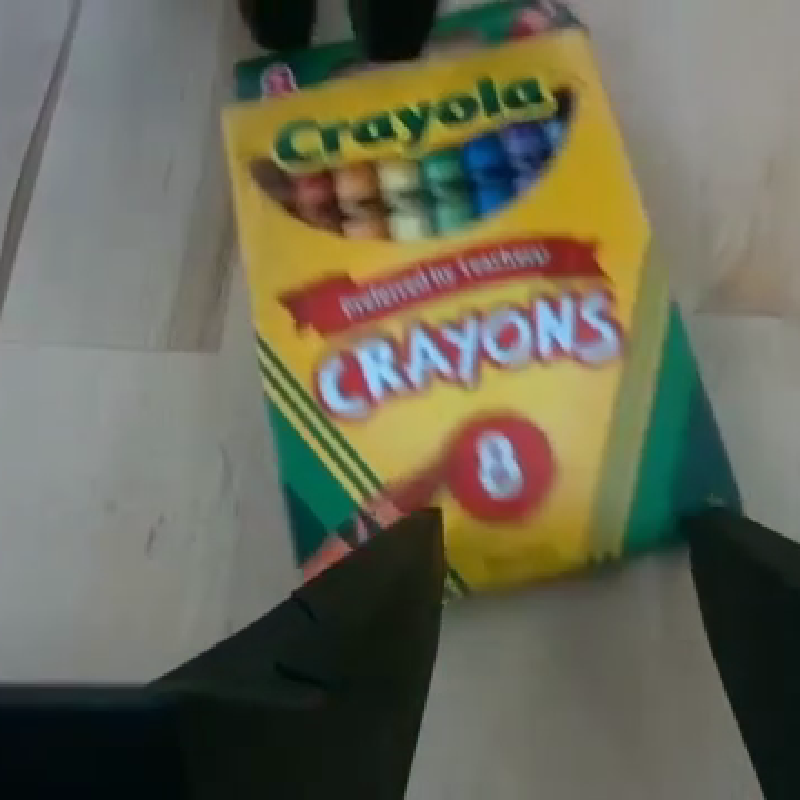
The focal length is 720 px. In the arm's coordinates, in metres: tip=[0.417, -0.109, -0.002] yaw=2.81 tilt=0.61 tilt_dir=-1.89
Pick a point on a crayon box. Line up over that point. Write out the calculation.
Crayon box: pixel (483, 387)
Going straight down, the gripper lands at: (572, 531)
Offset right in the image ≈ -0.014 m
Offset up in the image ≈ 0.022 m
Image right, in the arm's axes = (cos(yaw), sin(yaw)) = (cos(2.81), sin(2.81)) = (-0.946, 0.326)
Image up, in the arm's axes = (-sin(yaw), cos(yaw)) = (-0.326, -0.946)
Move = offset right × image right + offset up × image up = -0.014 × (-0.946, 0.326) + 0.022 × (-0.326, -0.946) = (0.006, -0.025) m
Target = tip + move = (0.417, -0.109) + (0.006, -0.025) = (0.423, -0.134) m
Distance to move = √(0.006² + (-0.025)²) = 0.026 m
Lined up already (within 0.02 m)? 0.026 ≥ 0.02, so no
